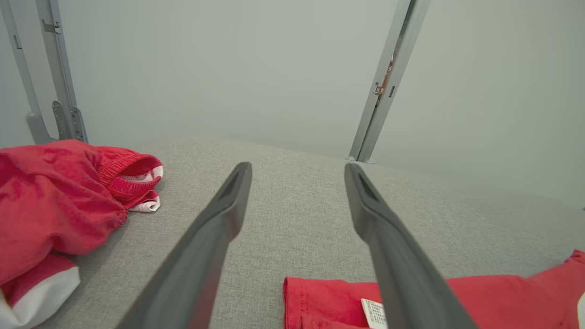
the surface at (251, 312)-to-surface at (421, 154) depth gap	60 centimetres.
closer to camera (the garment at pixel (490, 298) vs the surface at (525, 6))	The garment at pixel (490, 298).
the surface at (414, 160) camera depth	82 centimetres.
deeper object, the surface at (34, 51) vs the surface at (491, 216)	The surface at (34, 51).
